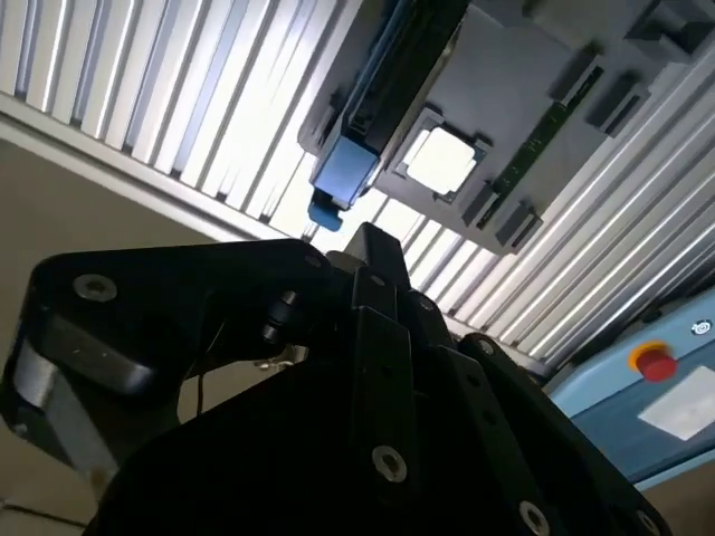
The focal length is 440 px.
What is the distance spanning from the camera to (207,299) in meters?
0.084

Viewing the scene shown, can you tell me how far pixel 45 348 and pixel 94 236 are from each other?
0.374m

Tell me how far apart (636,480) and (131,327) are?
0.617m

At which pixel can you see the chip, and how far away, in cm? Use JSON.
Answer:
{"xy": [441, 156], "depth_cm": 32.8}

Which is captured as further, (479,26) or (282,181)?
(282,181)

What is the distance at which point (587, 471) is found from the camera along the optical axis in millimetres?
84

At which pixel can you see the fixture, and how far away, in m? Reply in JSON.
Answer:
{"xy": [525, 67], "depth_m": 0.310}

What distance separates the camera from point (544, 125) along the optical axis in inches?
12.64

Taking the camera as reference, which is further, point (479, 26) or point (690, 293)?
point (690, 293)

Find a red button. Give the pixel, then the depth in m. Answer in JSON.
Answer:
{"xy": [654, 360], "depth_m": 0.386}

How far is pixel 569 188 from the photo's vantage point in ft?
1.187

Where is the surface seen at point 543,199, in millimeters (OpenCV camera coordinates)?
(153, -56, 361)

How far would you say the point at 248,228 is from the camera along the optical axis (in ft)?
1.259

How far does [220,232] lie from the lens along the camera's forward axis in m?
0.383

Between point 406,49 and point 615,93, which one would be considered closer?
point 406,49

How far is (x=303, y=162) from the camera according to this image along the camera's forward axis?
353 millimetres

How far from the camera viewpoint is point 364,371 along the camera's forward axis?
8.0cm

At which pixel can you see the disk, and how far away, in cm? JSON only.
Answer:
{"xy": [348, 168], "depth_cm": 19.3}

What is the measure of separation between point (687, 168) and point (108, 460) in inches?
17.14

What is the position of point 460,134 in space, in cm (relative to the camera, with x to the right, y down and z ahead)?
(7.8, -10.0, 33.1)

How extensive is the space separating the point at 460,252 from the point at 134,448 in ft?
1.166
